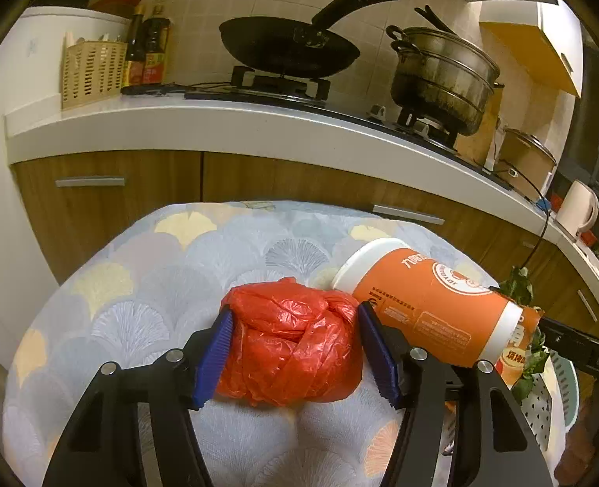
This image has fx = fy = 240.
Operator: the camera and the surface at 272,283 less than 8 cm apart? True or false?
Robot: false
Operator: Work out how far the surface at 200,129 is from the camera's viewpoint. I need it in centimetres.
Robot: 22.2 cm
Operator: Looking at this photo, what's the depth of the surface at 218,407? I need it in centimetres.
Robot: 10.5 cm
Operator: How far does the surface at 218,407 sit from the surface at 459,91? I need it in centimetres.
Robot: 69.1 cm
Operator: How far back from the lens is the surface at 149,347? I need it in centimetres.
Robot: 11.8 cm
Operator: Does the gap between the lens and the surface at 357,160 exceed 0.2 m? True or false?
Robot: true
